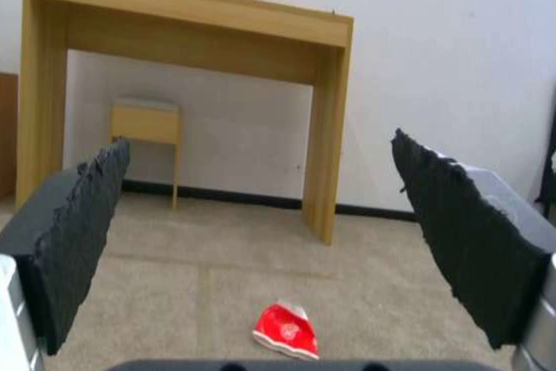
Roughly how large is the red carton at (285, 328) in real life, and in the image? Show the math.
Actual size ≈ 14.9 cm
Edges: (258, 319), (317, 339)
Apparent size = sqrt((317 - 258)^2 + (339 - 319)^2) = 62 px
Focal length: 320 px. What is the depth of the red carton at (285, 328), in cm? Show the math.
Distance = focal length * actual size / apparent size = 320 * 14.9 / 62 = 76.9 cm
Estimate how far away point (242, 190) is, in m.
1.90
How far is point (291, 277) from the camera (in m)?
1.15
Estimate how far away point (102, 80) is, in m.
1.79
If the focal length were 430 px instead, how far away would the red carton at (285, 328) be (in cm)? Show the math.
Distance = focal length * actual size / apparent size = 430 * 14.9 / 62 = 103.3 cm
